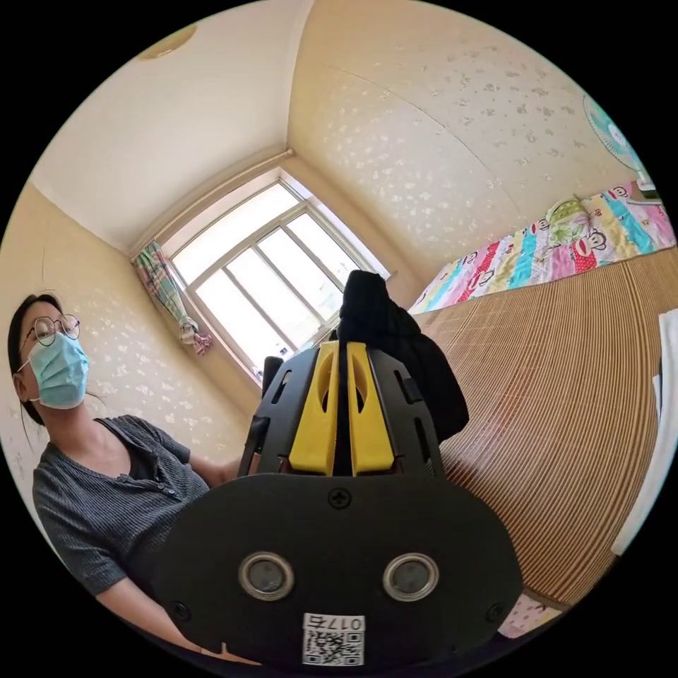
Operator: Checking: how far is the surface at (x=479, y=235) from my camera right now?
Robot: 120.9 centimetres
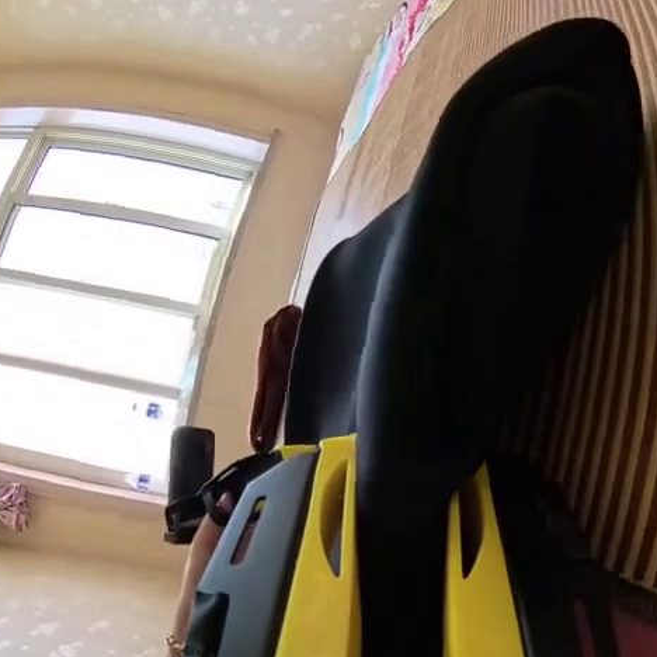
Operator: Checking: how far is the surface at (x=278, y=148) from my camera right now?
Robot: 198.3 centimetres
